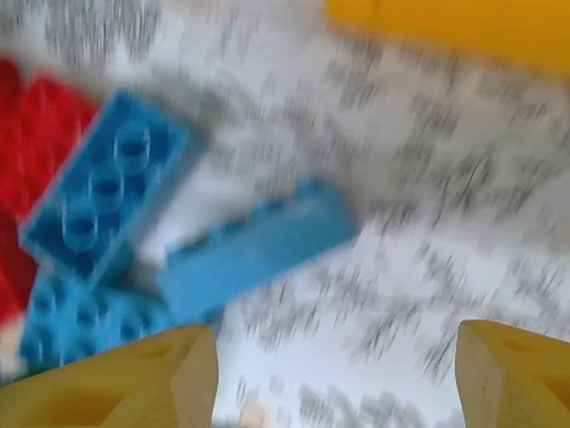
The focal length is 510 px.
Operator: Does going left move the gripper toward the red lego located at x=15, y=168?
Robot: Yes.
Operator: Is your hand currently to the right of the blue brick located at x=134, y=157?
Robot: Yes.
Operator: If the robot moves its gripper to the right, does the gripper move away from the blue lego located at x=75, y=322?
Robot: Yes.
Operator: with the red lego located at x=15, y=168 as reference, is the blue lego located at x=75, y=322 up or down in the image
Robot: Down.
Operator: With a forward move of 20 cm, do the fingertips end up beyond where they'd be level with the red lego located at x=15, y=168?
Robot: Yes.
